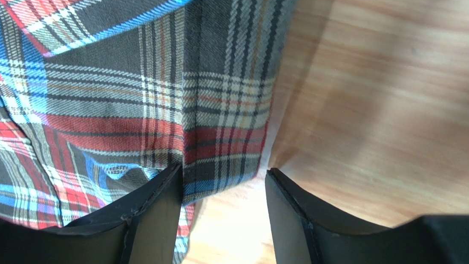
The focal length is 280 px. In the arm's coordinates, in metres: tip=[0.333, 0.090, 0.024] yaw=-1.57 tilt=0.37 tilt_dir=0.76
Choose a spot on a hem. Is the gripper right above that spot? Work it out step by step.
Hem: at (225, 160)
Going straight down, the gripper lands at: (224, 171)
Error right in the picture: about 0.001 m
Error up in the picture: about 0.010 m
Picture right, in the arm's axes = (cos(yaw), sin(yaw)) = (cos(-1.57), sin(-1.57)) = (0.001, -1.000)
Picture up, in the arm's axes = (-sin(yaw), cos(yaw)) = (1.000, 0.001)
Move = error right * picture right + error up * picture up = 0.001 * (0.001, -1.000) + 0.010 * (1.000, 0.001) = (0.010, -0.001) m
Goal = tip + move = (0.333, 0.090) + (0.010, -0.001) = (0.343, 0.089) m
Length of the move = sqrt(0.010^2 + (-0.001)^2) = 0.010 m
Lined up (within 0.02 m)? 0.010 < 0.02, so yes
